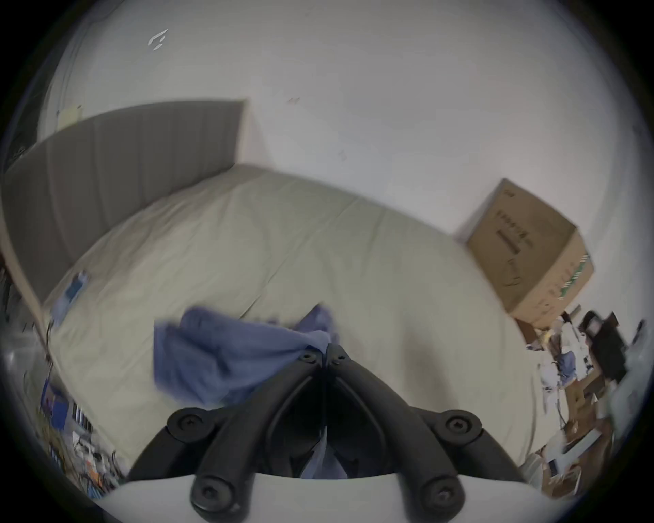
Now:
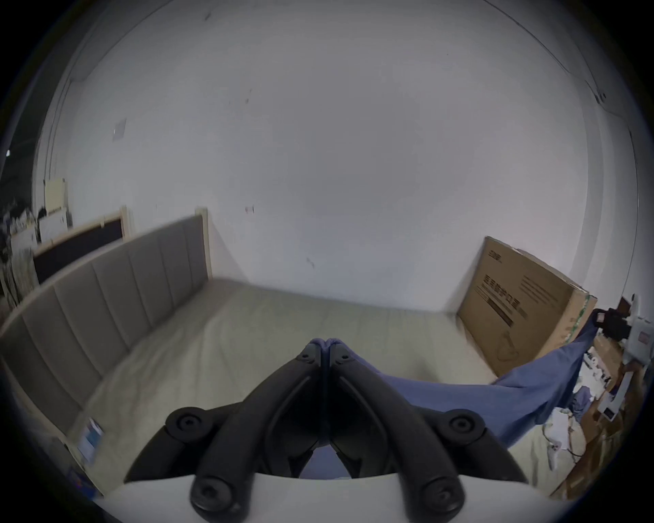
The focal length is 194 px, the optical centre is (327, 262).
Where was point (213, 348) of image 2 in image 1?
[241, 202]
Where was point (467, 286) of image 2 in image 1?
[479, 219]
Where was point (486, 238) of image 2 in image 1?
[504, 179]
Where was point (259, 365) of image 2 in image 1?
[288, 218]
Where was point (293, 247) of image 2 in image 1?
[328, 139]
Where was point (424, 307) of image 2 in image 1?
[438, 226]
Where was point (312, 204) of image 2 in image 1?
[354, 103]
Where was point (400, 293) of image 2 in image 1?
[419, 205]
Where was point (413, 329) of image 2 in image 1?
[428, 235]
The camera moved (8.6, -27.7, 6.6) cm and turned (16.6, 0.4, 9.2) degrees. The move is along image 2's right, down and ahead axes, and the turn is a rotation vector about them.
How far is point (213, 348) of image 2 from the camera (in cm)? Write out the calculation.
Match in image 1: (241, 202)
Lens distortion: too large to triangulate
Depth by eye ≈ 56.2 cm
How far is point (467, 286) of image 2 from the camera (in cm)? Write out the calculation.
Match in image 1: (479, 219)
Lens distortion: too large to triangulate
Depth by eye ≈ 94.9 cm
